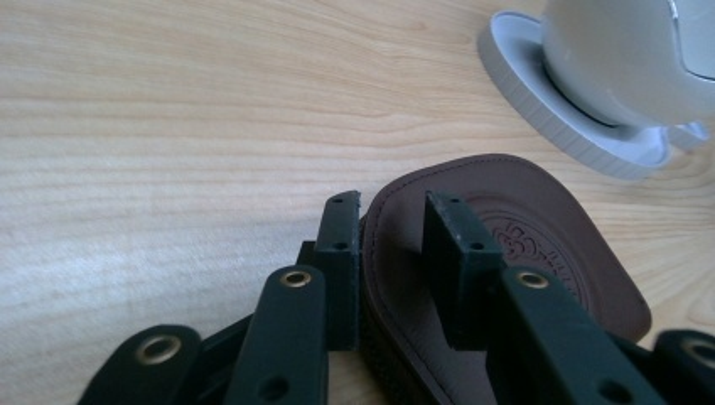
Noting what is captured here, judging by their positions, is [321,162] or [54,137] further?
[321,162]

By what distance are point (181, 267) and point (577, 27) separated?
0.805 feet

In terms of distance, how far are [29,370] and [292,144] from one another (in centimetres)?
10.0

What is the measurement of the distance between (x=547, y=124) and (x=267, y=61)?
0.175 metres

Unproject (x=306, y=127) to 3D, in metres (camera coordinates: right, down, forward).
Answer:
(-0.022, -0.032, 0.153)

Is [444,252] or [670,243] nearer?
[444,252]

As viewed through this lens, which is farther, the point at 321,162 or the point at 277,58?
the point at 277,58

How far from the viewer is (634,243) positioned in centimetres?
21.1

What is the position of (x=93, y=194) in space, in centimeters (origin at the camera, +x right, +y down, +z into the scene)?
(-7.6, -0.2, 10.4)

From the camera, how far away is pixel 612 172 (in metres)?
0.243

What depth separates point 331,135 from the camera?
0.157 m

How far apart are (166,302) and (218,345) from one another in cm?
4.5

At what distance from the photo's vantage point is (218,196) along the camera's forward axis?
0.392 feet

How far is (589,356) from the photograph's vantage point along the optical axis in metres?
0.050

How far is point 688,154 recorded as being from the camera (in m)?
0.339

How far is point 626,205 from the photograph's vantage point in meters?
0.234

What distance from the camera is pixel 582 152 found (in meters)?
0.234
